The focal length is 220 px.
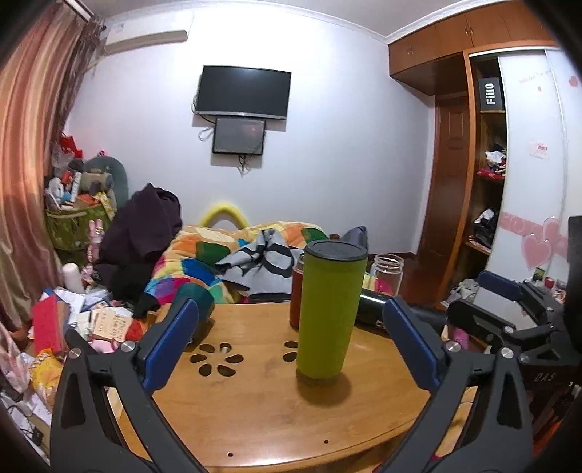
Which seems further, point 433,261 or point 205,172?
point 433,261

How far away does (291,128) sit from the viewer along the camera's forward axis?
1743 millimetres

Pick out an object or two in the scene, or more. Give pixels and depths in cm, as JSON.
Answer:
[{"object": "round wooden table", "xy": [254, 407], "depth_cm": 20.2}, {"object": "tall green cup", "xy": [330, 309], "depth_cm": 21.0}]

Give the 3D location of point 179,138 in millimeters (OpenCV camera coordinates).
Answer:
(-903, -788, 1531)

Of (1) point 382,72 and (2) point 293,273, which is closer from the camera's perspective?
(2) point 293,273

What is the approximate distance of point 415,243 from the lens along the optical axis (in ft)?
8.133

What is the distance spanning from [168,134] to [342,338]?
189.6cm

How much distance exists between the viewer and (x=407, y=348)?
3.21 inches

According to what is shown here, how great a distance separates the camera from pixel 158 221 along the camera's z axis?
86.9 cm

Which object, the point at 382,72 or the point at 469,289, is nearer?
the point at 469,289

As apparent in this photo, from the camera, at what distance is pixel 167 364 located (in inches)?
2.79

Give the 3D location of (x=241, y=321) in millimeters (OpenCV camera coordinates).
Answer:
(-89, 156, 376)

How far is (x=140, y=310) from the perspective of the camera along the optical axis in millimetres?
480

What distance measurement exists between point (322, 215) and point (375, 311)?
1740 mm

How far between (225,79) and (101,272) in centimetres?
160.3

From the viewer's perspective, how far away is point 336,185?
6.583ft

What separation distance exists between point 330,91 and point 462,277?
77.32 inches

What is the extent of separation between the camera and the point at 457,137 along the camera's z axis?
1.726 m
